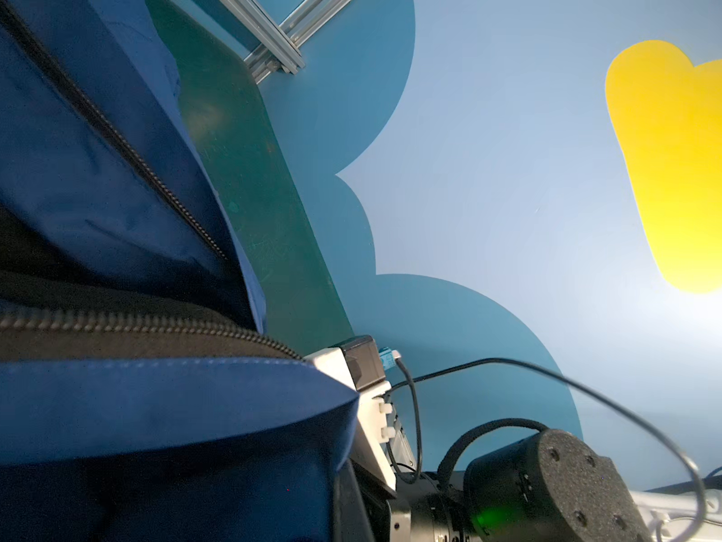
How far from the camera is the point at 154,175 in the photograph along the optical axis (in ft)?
0.459

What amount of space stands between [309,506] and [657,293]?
2.201 ft

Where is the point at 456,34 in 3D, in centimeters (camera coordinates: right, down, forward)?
(15.5, -36.8, 57.4)

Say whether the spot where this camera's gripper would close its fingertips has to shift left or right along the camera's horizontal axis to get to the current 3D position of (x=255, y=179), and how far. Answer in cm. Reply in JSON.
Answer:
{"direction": "left", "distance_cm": 15.8}

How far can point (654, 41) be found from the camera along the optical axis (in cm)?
51.5

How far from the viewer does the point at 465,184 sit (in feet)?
1.946

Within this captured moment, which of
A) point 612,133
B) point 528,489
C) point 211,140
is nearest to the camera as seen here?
point 528,489

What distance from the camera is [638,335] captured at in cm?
55.3

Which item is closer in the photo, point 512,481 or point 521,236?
point 512,481

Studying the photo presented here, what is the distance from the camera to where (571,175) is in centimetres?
55.3

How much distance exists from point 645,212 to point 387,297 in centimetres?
42.1

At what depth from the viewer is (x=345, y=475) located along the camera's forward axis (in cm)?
7.8

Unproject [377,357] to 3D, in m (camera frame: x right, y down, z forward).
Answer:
(0.010, 0.053, 0.196)

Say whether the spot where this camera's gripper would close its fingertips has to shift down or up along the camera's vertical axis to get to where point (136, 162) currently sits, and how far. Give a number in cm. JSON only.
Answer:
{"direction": "up", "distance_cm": 10.7}

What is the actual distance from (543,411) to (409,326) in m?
0.287

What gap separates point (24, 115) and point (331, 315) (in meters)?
0.459

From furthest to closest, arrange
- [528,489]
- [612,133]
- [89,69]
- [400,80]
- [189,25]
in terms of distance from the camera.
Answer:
1. [400,80]
2. [612,133]
3. [189,25]
4. [528,489]
5. [89,69]

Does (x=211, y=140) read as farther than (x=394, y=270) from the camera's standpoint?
No

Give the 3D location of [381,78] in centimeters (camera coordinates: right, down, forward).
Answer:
(3.3, -33.1, 61.0)

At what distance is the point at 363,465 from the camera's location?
17.8 centimetres

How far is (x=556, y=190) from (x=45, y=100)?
0.632 metres

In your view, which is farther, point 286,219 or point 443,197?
point 443,197

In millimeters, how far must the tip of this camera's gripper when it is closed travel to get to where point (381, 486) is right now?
112

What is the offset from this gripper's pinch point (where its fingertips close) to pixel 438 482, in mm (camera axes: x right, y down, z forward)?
(66, 80, 122)

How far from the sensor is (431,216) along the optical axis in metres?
0.613

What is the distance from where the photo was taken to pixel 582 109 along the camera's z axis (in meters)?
0.541

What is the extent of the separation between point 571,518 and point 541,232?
1.639 feet
